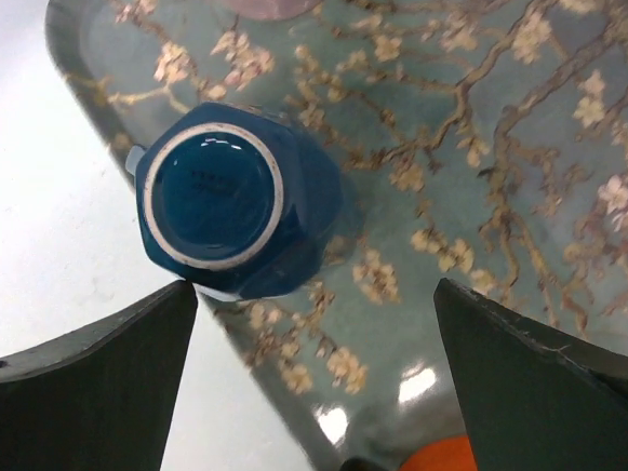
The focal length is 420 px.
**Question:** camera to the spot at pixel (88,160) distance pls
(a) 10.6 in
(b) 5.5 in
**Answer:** a

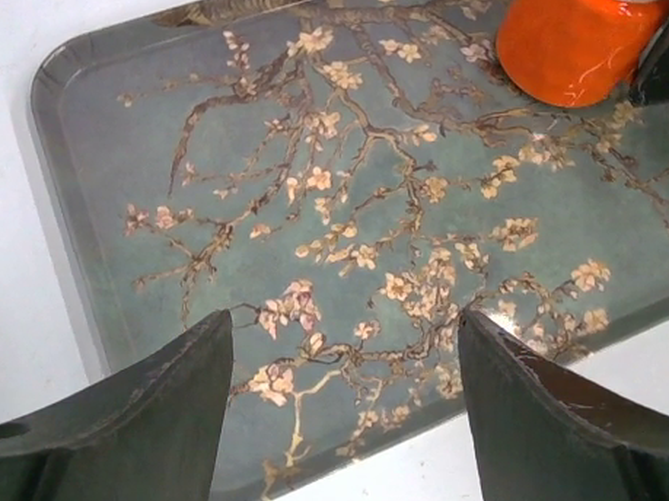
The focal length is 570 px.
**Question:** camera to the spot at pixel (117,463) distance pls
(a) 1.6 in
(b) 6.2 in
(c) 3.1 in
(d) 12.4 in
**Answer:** c

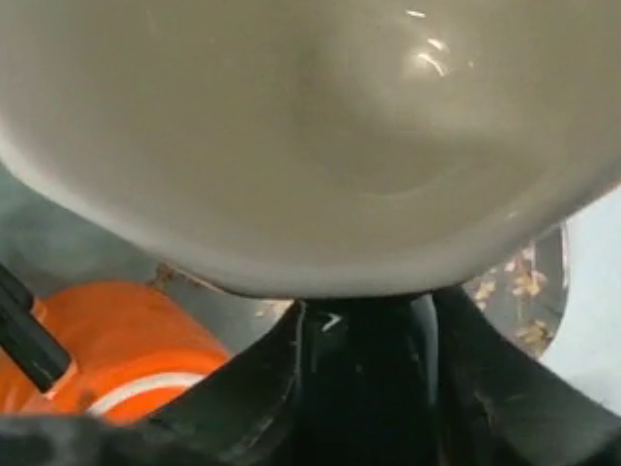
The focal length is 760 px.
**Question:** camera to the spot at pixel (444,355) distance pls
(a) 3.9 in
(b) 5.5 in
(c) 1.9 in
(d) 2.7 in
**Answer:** a

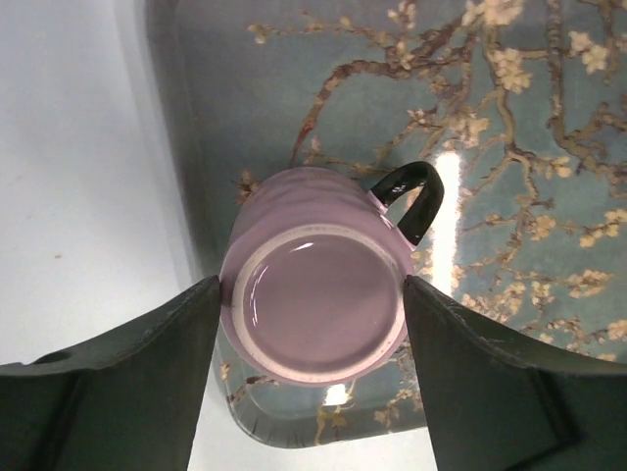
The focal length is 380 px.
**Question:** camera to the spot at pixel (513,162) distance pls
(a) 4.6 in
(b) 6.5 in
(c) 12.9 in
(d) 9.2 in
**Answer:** d

